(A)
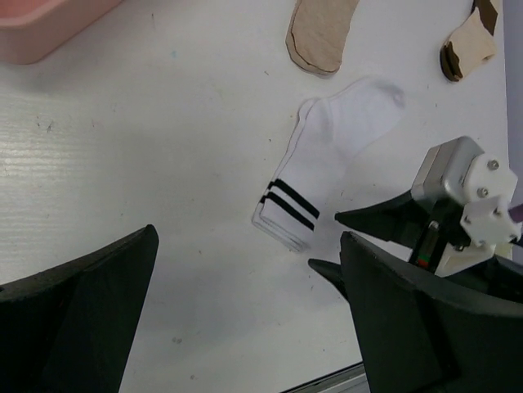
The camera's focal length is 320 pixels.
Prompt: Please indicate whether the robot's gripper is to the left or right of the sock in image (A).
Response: left

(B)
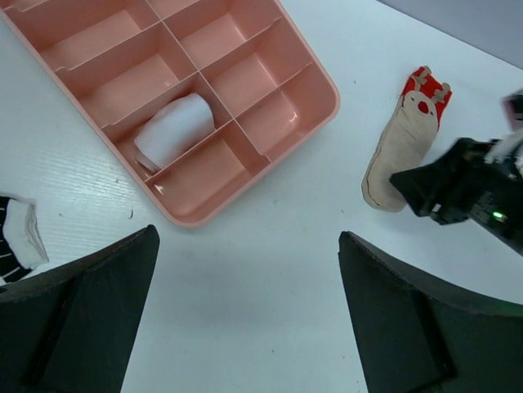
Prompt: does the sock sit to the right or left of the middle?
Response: right

